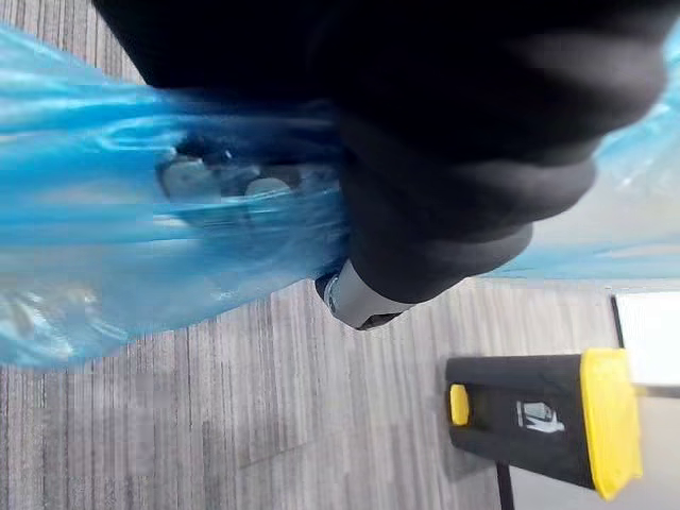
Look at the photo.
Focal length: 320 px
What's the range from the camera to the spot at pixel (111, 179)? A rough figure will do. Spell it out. nine centimetres
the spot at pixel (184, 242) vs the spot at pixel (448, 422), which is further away the spot at pixel (448, 422)
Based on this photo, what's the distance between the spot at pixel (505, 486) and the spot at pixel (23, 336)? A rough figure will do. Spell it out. one hundred fifty-two centimetres
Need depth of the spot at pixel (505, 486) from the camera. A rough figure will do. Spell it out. one hundred twenty-one centimetres
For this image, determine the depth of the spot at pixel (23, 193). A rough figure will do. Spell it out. nine centimetres
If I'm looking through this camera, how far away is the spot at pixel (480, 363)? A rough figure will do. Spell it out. one hundred five centimetres
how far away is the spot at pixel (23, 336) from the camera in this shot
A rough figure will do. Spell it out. fourteen centimetres
